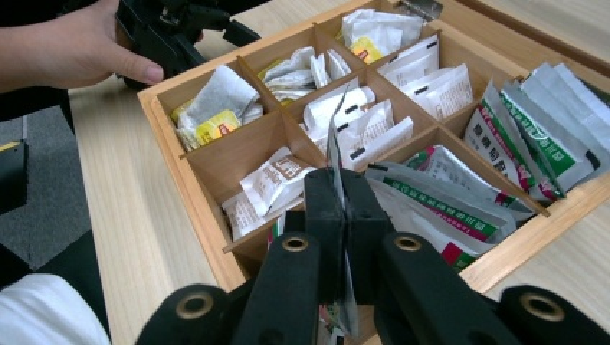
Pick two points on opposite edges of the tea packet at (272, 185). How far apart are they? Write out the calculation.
True size ≈ 4.3 cm
Opposite edges: (252, 203), (302, 161)
Size in pixels = √((302 - 252)² + (203 - 161)²) = 65 px
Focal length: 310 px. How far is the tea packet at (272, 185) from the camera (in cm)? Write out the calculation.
Distance from the camera = focal length × true size / size in pixels = 310 × 4.3 / 65 = 20.5 cm
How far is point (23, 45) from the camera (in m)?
0.258
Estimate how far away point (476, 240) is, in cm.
14.2
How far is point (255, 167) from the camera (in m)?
0.234
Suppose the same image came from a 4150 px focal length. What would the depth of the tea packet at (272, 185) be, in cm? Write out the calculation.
Distance from the camera = focal length × true size / size in pixels = 4150 × 4.3 / 65 = 274.5 cm
